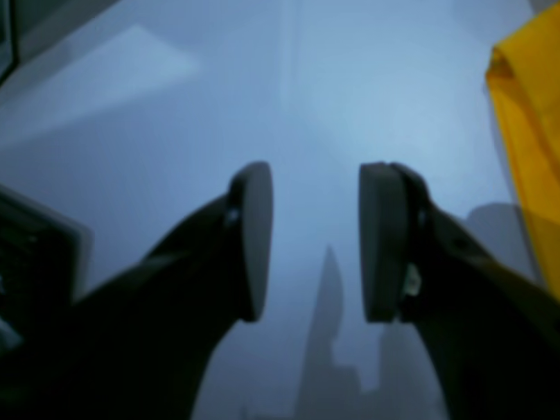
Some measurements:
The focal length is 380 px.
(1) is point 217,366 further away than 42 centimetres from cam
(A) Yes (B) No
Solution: (B)
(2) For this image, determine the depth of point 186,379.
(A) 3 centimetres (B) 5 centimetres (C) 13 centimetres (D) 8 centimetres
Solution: (D)
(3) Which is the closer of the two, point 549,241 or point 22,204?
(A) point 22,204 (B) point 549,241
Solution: (B)
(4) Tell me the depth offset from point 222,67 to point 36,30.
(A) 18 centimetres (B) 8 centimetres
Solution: (A)
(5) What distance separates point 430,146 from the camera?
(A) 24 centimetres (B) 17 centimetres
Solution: (B)
